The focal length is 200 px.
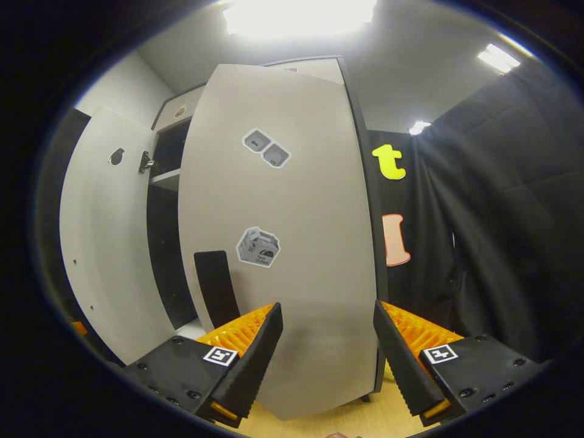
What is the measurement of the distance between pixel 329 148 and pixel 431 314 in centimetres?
113.0

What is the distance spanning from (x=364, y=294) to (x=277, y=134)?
0.995 ft

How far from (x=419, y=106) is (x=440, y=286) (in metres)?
1.327

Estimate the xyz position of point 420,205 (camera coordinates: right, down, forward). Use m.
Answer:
(0.713, -0.090, 0.915)

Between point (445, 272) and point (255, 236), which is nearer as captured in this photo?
point (255, 236)

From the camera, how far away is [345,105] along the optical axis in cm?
27.5

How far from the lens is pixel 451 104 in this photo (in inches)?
25.66

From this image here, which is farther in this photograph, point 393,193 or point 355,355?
point 393,193

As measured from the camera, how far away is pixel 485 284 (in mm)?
476

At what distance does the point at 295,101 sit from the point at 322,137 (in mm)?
99

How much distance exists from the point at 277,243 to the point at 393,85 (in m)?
1.385

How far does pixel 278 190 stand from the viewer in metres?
0.264

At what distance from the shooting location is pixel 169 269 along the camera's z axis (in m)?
0.443

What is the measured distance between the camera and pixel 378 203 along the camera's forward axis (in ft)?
0.846

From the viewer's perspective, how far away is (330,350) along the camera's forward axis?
24.6cm

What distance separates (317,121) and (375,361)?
491 mm

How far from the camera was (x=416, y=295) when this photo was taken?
83.5 centimetres

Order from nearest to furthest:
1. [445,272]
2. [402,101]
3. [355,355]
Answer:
[355,355], [445,272], [402,101]

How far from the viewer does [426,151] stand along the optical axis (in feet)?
2.931

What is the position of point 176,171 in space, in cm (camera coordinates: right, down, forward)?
(-28.4, -12.7, 39.5)

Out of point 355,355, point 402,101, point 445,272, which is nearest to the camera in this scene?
point 355,355

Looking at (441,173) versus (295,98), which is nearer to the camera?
(295,98)

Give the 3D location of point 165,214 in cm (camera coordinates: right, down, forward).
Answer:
(-36.5, -1.7, 46.7)
